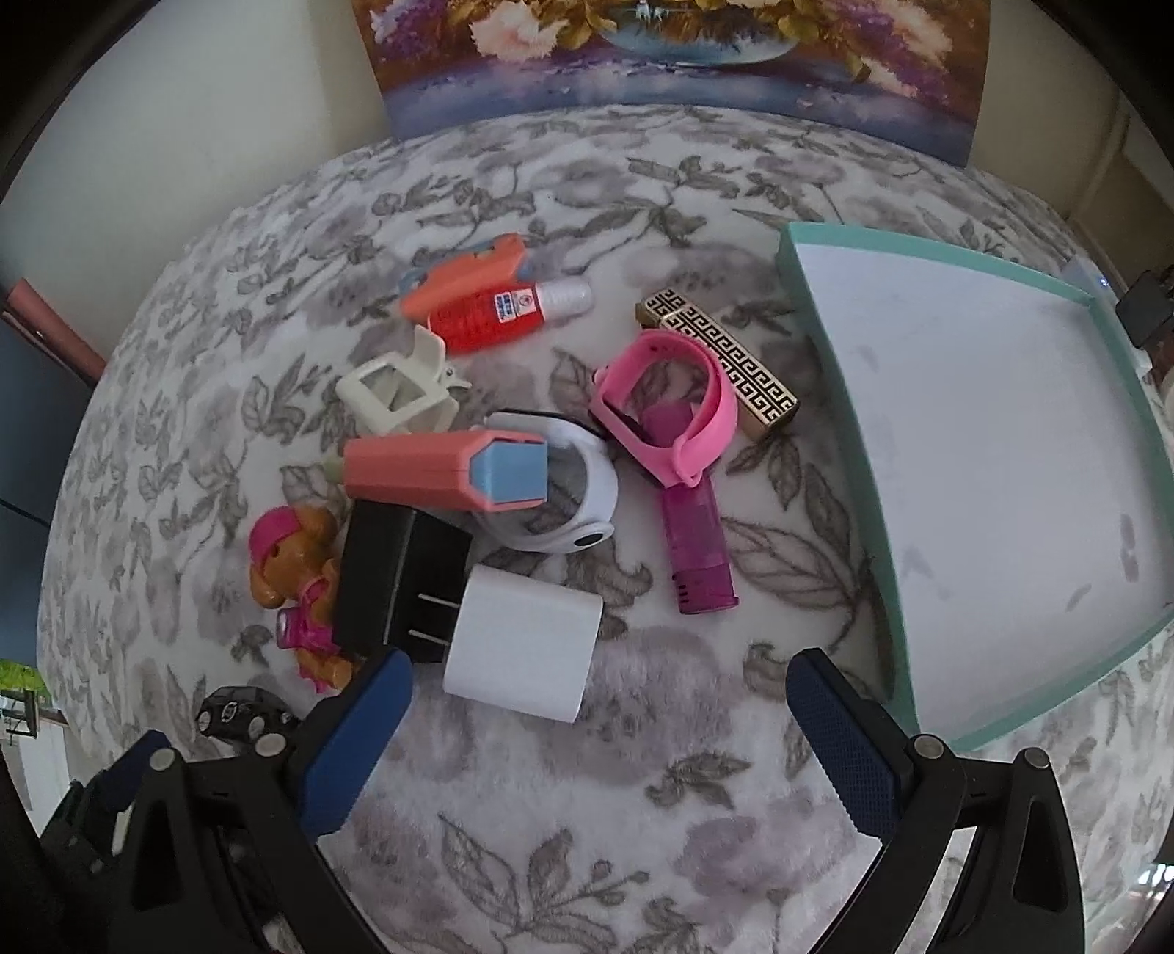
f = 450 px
Q: Say the depth of the white charger block near <523, 637>.
A: 0.128 metres
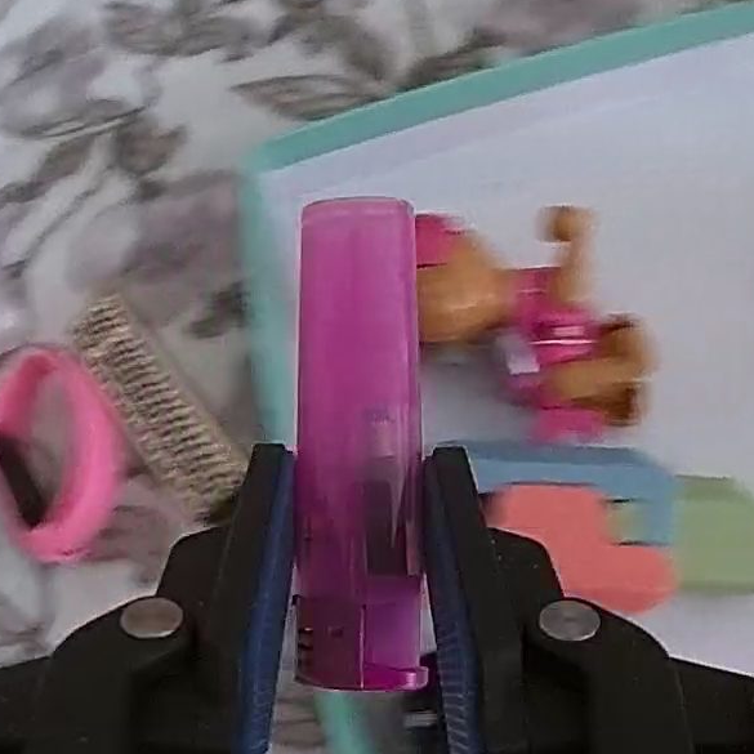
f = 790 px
Q: Say the depth of the orange-red toy near <580, 366>.
A: 0.189 metres
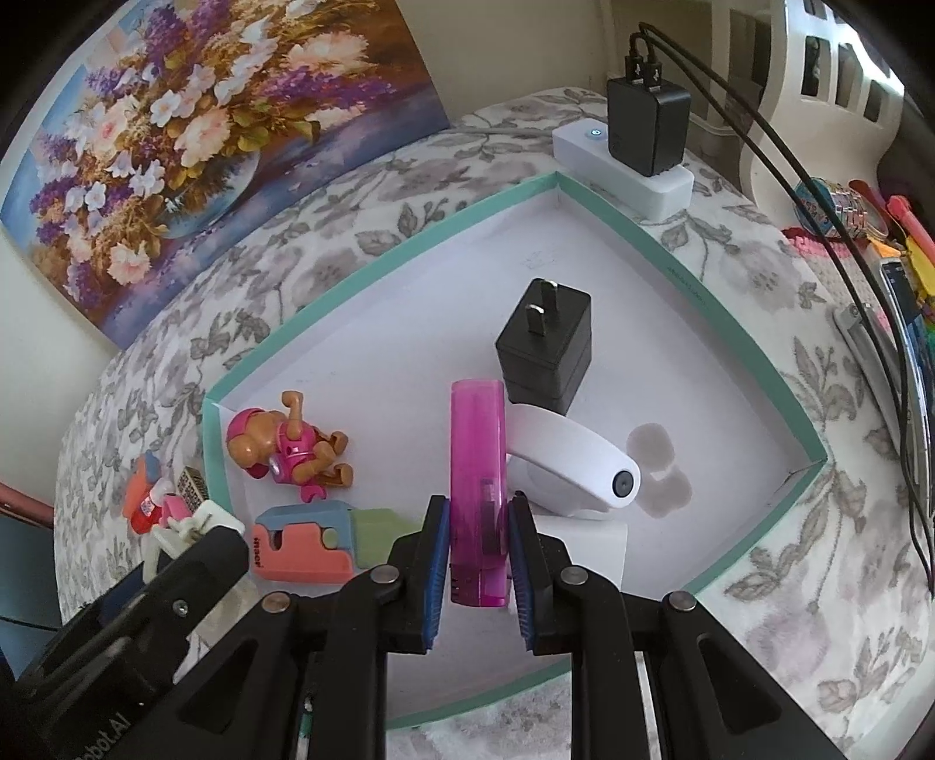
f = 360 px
Q: Say the depth of the translucent magenta tube near <478, 428>.
A: 0.125 metres
